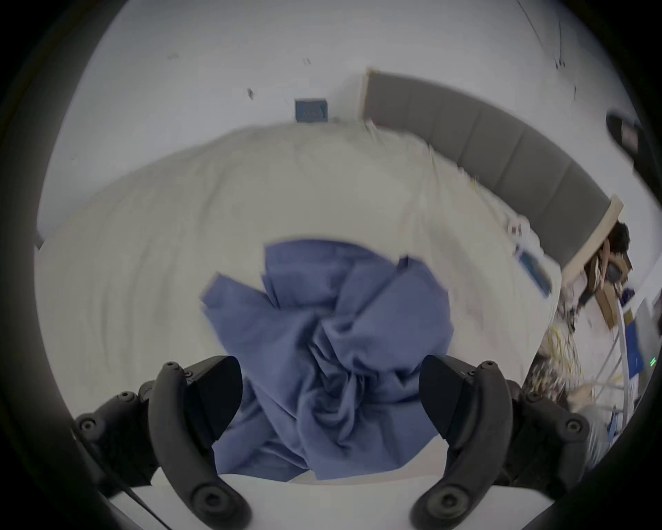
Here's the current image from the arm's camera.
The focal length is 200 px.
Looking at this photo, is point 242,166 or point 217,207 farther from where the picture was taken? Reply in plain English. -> Point 242,166 is more distant.
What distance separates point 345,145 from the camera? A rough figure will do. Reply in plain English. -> Depth: 22 inches.
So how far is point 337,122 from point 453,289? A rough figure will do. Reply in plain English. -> About 36 inches apart.
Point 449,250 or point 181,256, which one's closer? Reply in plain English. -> Point 181,256 is the nearer one.
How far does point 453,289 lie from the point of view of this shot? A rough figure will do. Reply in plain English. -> Roughly 11 inches.
